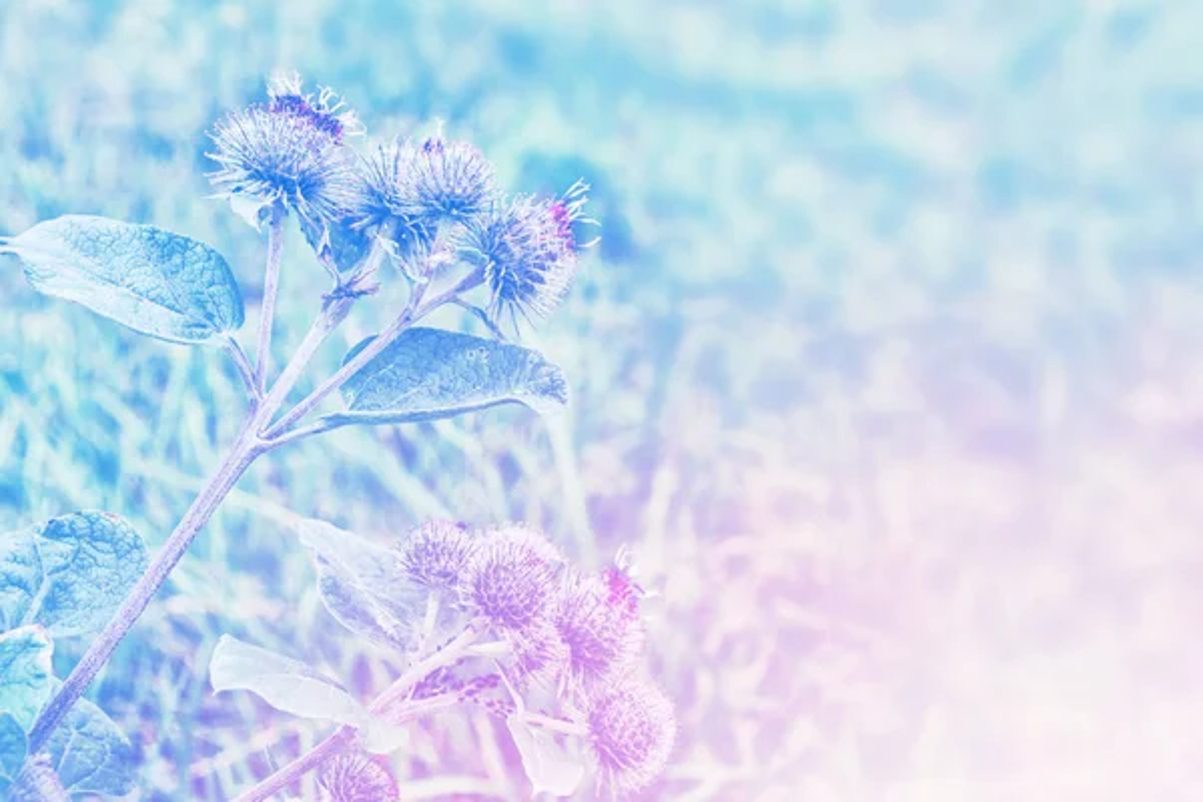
A ruler laid along the branching stem seen at x=269, y=293 would read about 0.04 meters.
A gripper closing on the spiky bur seen at x=287, y=153 needs an opening of about 0.03 meters.
Measured point to point, the branching stem seen at x=269, y=293 and the plant stem seen at x=189, y=526 are 0.05 meters apart.
